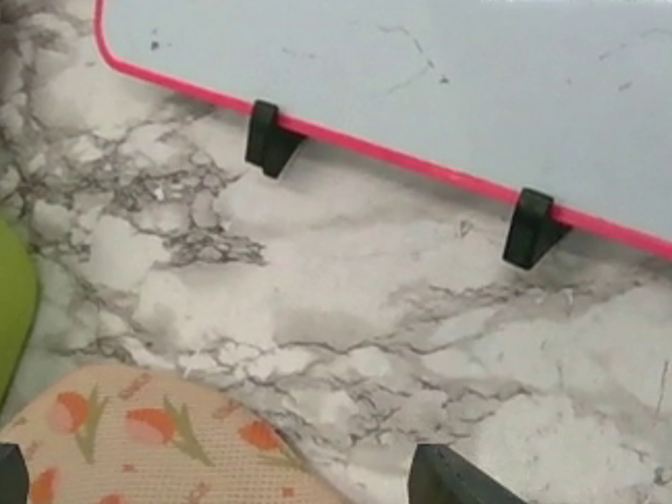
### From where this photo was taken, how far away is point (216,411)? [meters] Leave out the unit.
0.415

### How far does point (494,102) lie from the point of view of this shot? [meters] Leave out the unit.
0.373

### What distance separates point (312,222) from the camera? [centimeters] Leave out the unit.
45.1

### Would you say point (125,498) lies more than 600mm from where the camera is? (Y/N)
N

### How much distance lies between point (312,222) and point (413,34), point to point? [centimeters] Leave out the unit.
10.6

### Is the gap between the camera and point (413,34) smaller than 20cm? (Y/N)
N

